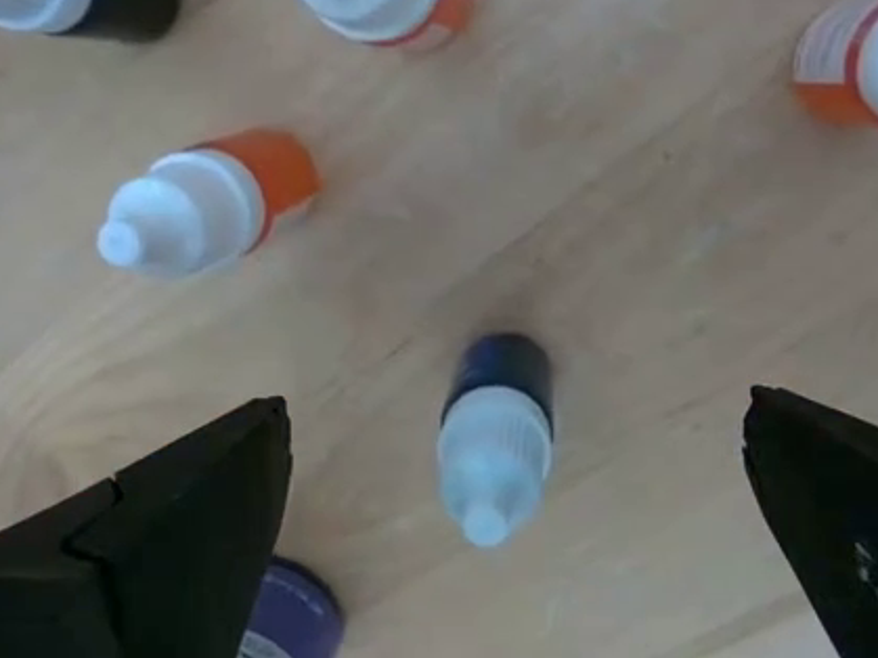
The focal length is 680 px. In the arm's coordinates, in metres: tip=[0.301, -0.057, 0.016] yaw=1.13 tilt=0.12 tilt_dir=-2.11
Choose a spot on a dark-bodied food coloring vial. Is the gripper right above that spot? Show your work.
Dark-bodied food coloring vial: pixel (493, 436)
Spot straight below the gripper: (512, 407)
Gap right in the image ≈ -0.002 m
Gap up in the image ≈ 0.000 m
Image right, in the arm's axes = (cos(yaw), sin(yaw)) = (cos(1.13), sin(1.13)) = (0.427, 0.904)
Image up, in the arm's axes = (-sin(yaw), cos(yaw)) = (-0.904, 0.427)
Move = gap right × image right + gap up × image up = -0.002 × (0.427, 0.904) + 0.000 × (-0.904, 0.427) = (-0.001, -0.002) m
New position = tip + move = (0.301, -0.057) + (-0.001, -0.002) = (0.300, -0.059) m
Length of the move = √((-0.001)² + (-0.002)²) = 0.002 m
Lined up (within 0.02 m)? 0.002 < 0.02, so yes
